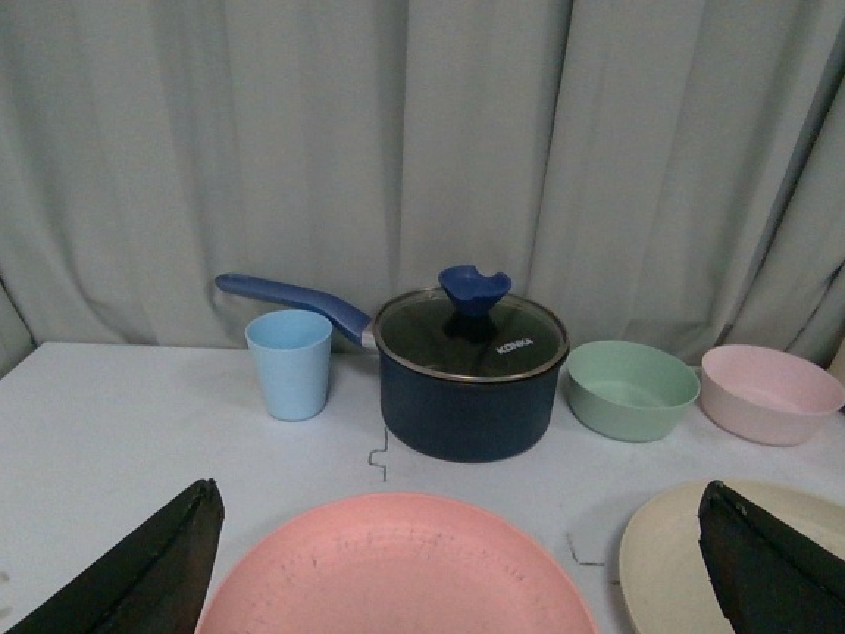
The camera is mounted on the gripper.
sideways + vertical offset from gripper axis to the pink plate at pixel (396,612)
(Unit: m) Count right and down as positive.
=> (-0.008, 0.256)
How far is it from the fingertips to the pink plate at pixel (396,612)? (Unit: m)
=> 0.305
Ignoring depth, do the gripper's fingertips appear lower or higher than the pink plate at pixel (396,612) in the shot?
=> higher
